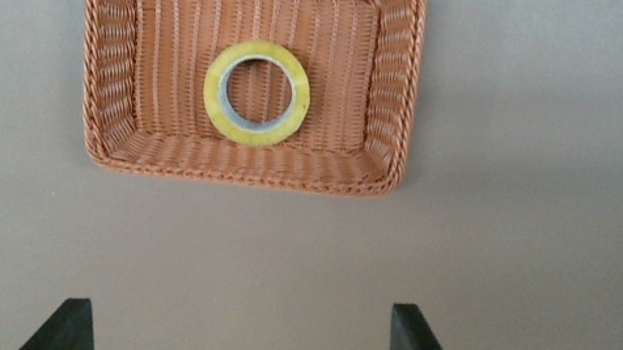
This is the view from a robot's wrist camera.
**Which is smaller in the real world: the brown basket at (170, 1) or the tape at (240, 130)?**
The tape.

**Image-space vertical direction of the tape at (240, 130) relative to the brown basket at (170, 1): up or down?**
Down.

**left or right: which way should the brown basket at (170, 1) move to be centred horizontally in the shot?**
Right.

